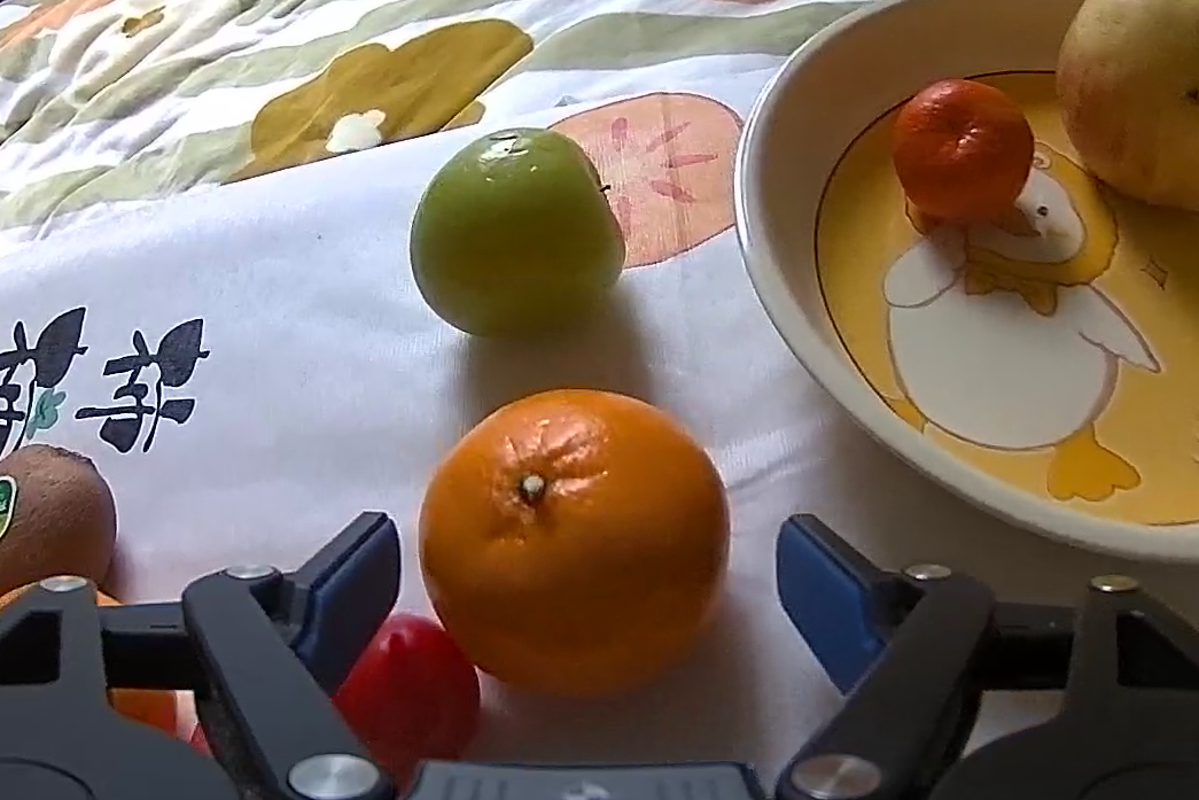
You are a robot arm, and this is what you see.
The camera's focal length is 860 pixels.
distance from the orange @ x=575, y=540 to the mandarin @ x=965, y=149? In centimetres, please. 14 centimetres
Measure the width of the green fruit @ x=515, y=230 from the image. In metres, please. 0.05 metres
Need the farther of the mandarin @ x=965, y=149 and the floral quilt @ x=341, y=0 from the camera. the floral quilt
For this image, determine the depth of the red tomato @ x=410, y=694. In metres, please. 0.16 metres
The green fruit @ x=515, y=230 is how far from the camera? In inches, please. 8 inches
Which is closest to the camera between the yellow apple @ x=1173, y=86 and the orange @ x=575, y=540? the orange
